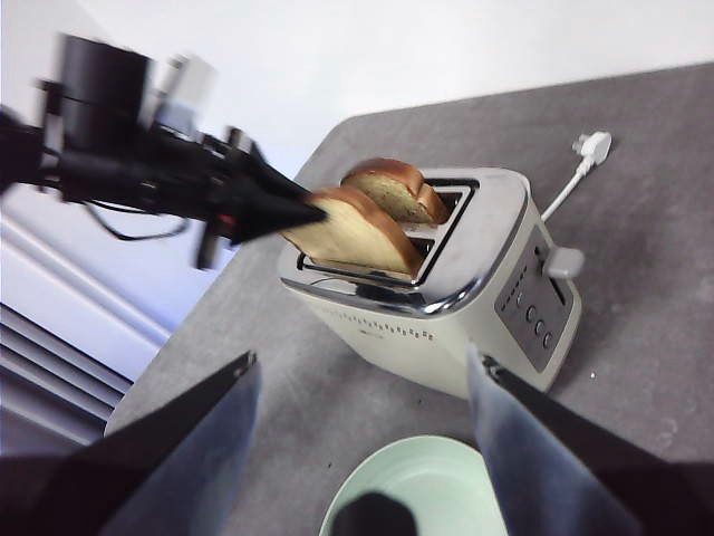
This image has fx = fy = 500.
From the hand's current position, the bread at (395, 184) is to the right.
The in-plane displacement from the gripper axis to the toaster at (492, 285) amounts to 0.094 meters right and 0.075 meters down.
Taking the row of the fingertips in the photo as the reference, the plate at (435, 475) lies below it.
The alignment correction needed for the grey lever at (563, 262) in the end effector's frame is 0.157 meters right and 0.069 meters down.
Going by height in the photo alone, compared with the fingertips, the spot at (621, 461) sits lower.
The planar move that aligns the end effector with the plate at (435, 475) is 0.066 meters right and 0.283 meters down.
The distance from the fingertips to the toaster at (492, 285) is 0.257 meters.
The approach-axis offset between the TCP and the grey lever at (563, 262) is 0.257 meters.
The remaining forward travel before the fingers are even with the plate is 0.257 meters.
